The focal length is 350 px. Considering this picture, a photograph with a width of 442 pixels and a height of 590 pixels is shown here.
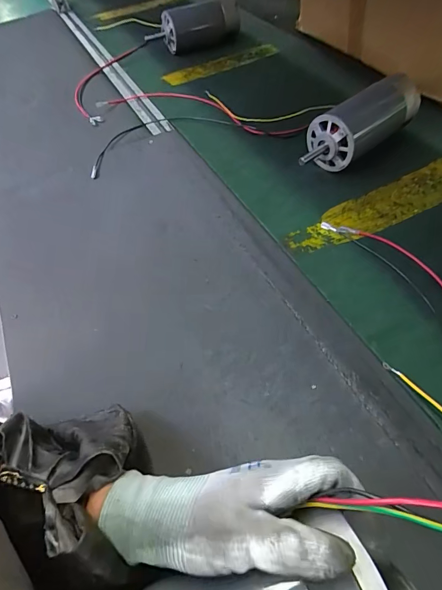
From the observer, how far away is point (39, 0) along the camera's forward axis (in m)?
1.443

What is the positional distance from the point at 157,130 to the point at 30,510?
0.601 meters

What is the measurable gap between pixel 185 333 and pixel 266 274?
0.390 feet

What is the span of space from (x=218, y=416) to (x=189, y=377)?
0.050 meters

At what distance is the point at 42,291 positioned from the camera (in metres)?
0.439

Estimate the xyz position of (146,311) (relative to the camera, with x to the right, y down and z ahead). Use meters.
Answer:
(-0.088, 0.019, 0.418)

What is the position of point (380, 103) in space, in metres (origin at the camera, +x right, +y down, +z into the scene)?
(0.238, -0.285, 0.526)

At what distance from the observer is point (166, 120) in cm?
65.0

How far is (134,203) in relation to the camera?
0.540 m

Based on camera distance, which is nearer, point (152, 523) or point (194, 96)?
point (152, 523)

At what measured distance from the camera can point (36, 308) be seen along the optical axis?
0.419 meters

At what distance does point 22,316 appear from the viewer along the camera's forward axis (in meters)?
0.424

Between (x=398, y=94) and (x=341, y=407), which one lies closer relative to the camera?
(x=341, y=407)

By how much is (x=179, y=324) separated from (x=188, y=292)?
0.044 meters

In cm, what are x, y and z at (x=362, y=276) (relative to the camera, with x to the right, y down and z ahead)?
(16.5, -2.1, 41.1)

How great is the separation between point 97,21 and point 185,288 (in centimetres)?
104.7

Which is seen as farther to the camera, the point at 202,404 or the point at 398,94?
the point at 398,94

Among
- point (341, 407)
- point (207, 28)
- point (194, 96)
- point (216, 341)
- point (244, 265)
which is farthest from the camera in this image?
point (207, 28)

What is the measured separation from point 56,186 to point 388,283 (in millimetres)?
492

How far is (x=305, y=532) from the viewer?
19.1 cm

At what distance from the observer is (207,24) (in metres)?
0.832

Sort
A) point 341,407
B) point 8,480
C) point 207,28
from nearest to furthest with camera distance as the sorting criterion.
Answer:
point 8,480 → point 341,407 → point 207,28

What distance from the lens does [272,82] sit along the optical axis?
0.779m
